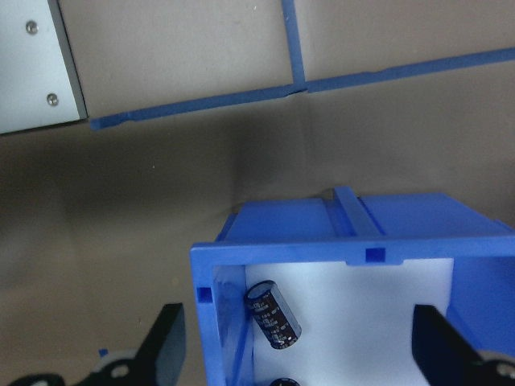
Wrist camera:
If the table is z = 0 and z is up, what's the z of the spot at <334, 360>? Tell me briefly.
Relative to the table, the height of the spot at <334, 360> is 1.1 in.
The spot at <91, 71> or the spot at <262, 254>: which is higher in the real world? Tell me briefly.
The one that's higher is the spot at <262, 254>.
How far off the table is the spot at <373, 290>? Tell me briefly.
Relative to the table, the height of the spot at <373, 290> is 1.1 in.
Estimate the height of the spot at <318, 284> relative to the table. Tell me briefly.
Relative to the table, the height of the spot at <318, 284> is 1.2 in.
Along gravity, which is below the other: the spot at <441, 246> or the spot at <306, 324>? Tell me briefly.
Of the spot at <441, 246> and the spot at <306, 324>, the spot at <306, 324> is lower.
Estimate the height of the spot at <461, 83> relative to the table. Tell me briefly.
Measured up from the table, the spot at <461, 83> is at 0.0 in.
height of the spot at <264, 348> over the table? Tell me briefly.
Relative to the table, the height of the spot at <264, 348> is 1.2 in.
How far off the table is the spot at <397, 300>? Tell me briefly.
Measured up from the table, the spot at <397, 300> is at 1.1 in.
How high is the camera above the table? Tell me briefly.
The camera is 12.9 in above the table.
